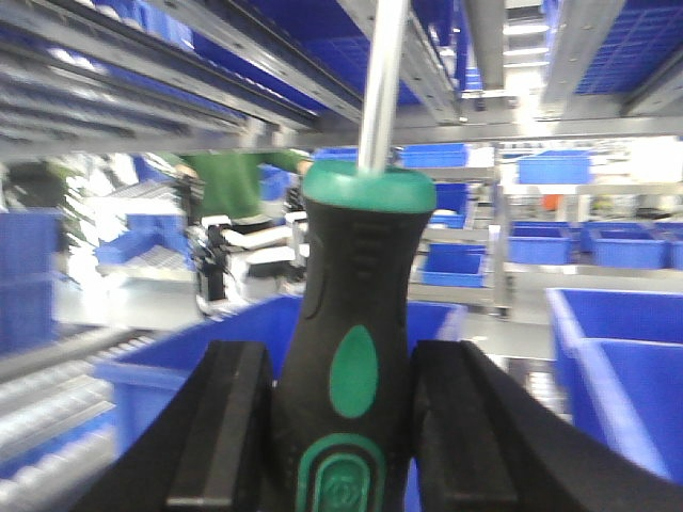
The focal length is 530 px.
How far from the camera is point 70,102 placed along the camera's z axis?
89.6 cm

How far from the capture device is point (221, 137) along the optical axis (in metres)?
1.158

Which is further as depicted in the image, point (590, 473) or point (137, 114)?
point (137, 114)

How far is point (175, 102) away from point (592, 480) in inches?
37.06

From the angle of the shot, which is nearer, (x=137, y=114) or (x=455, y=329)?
(x=455, y=329)

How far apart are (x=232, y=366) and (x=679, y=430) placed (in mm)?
649

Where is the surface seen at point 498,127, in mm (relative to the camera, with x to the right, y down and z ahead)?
(293, -205, 974)

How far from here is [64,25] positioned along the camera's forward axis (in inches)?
18.89

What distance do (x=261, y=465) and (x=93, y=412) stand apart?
3.254ft

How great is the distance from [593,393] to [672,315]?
63.8cm

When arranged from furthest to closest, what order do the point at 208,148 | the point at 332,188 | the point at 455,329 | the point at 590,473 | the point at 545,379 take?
the point at 208,148
the point at 545,379
the point at 455,329
the point at 332,188
the point at 590,473

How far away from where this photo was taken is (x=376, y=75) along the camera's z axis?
0.321ft

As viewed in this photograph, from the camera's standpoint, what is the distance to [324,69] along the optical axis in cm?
71.4

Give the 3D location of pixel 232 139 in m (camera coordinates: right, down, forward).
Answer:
(-0.231, -0.217, 1.147)

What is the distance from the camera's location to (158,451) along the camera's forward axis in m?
0.080

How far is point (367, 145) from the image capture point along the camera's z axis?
9.8 cm

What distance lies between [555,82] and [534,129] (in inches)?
11.53

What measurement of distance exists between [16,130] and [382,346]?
1306mm

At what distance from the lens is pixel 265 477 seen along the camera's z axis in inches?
4.11

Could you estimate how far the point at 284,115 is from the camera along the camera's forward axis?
37.13 inches

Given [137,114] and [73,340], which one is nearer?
[137,114]

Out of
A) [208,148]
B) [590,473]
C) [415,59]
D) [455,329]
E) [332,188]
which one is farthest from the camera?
[208,148]

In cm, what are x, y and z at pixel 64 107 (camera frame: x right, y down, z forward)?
(-45.8, -22.1, 89.4)
